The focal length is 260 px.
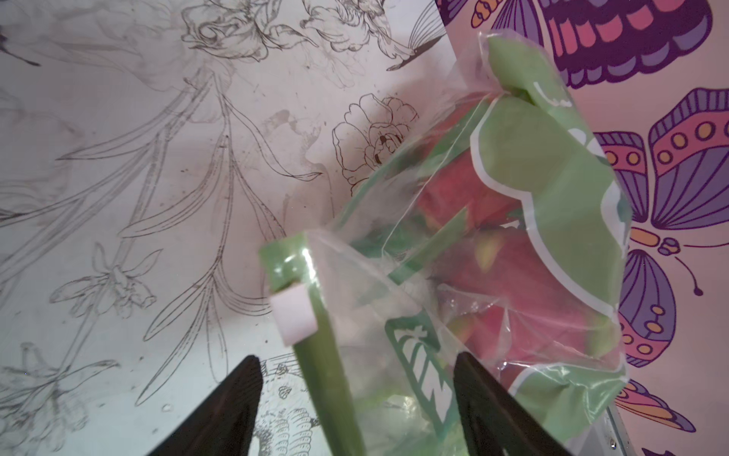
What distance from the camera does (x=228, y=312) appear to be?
0.509ft

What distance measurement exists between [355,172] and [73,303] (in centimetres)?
17.9

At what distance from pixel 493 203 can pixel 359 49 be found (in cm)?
17.6

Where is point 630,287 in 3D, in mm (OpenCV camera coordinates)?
(288, 63, 270)

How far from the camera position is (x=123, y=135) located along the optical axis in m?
0.14

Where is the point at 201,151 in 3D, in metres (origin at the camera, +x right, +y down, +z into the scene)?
(-0.098, -0.043, 0.161)

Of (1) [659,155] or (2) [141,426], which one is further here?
(1) [659,155]

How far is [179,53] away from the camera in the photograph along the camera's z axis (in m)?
0.16

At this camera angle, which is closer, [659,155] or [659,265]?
[659,155]

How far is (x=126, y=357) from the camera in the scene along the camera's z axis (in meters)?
0.13

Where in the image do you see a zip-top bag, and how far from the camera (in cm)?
(552,178), 13.3 cm

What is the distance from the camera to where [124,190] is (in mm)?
141

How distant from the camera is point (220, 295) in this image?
15.5 centimetres

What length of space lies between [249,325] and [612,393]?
0.690 feet

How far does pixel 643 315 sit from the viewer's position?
270 millimetres

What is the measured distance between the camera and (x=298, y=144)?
0.624ft

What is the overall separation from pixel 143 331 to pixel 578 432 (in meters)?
0.25

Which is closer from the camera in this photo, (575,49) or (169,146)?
(169,146)
